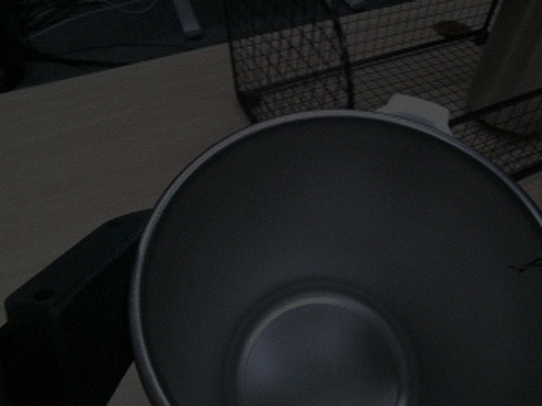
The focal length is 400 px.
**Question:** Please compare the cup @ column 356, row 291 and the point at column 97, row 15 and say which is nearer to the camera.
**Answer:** The cup @ column 356, row 291

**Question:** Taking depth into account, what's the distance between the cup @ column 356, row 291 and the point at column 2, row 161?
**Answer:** 367 millimeters

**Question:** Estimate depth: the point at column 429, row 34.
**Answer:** 482 millimeters

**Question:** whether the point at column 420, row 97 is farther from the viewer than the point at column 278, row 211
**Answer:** Yes

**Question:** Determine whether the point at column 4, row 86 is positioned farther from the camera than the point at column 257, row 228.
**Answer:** Yes

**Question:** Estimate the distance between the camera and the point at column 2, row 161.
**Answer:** 369 millimeters

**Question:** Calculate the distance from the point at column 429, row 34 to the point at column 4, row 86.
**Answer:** 1475 millimeters

